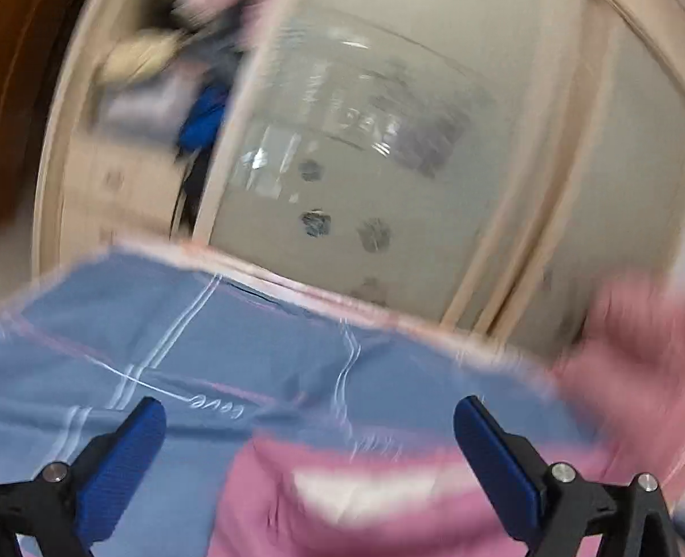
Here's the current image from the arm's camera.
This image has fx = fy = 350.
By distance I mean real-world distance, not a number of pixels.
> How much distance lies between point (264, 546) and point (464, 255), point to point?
~95.7 centimetres.
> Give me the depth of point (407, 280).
~102.5 centimetres.
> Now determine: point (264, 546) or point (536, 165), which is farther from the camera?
Point (536, 165).
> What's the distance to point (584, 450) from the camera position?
~58.4 centimetres.
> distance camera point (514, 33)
~79.0 centimetres.
